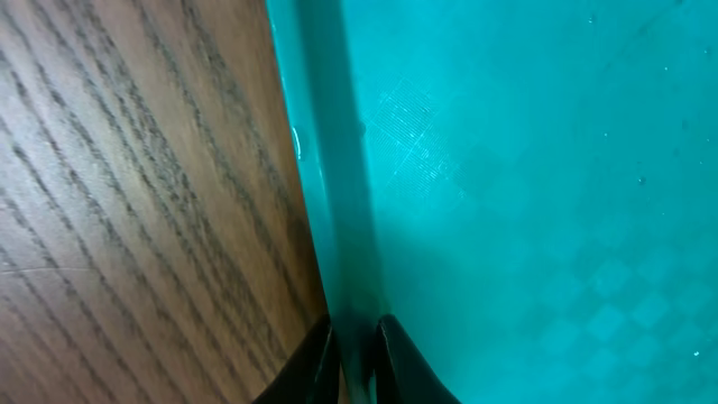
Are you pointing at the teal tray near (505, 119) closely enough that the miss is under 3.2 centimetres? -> no
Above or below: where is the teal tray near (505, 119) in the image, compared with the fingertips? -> above
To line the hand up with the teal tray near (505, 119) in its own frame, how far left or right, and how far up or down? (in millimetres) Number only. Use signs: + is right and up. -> [37, 52]
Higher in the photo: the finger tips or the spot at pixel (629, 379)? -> the finger tips
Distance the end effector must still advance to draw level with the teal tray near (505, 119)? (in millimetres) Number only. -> 19
